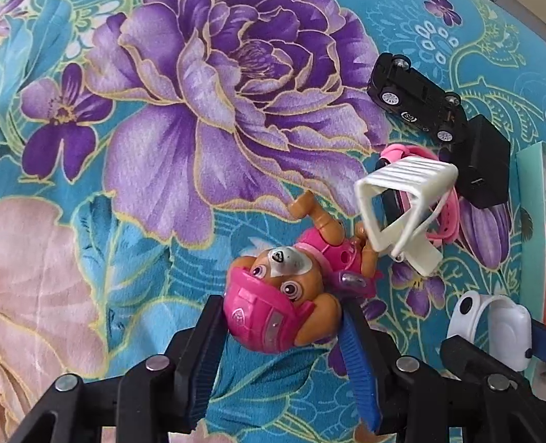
Operator: Depth ordering question: pixel <325, 300> in front of pixel <285, 413> relative to the camera? Return a boolean.
Robot: True
Operator: I'm trying to tell which is farther from the camera, pixel <187, 298> or pixel <269, 106>.
Robot: Pixel <269, 106>.
Operator: Give me the depth of pixel <153, 287>. Report lengths in centimetres.
Robot: About 14.6 cm.
